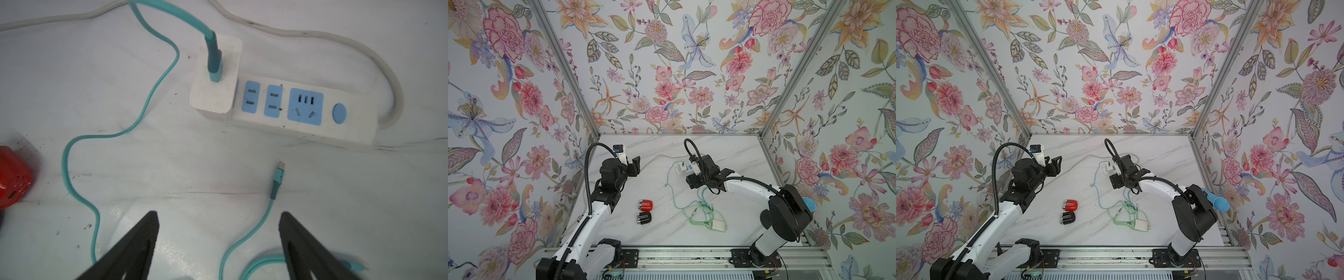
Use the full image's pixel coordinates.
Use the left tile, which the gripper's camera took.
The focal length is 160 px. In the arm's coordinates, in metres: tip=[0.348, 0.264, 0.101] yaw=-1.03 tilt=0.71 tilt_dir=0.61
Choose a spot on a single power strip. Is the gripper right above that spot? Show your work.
Single power strip: at (308, 114)
Going straight down, the gripper lands at: (224, 200)
Offset right in the image ≈ 0.089 m
Offset up in the image ≈ 0.086 m
Image right, in the arm's axes = (cos(yaw), sin(yaw)) = (cos(-1.03), sin(-1.03)) = (0.515, -0.857)
Image up, in the arm's axes = (-sin(yaw), cos(yaw)) = (0.857, 0.515)
Move = offset right × image right + offset up × image up = 0.089 × (0.515, -0.857) + 0.086 × (0.857, 0.515) = (0.120, -0.032) m
Target = tip + move = (0.348, 0.264) + (0.120, -0.032) = (0.468, 0.232) m
Length of the move = √(0.120² + (-0.032)²) = 0.124 m
Lined up (within 0.02 m)? 0.124 ≥ 0.02, so no
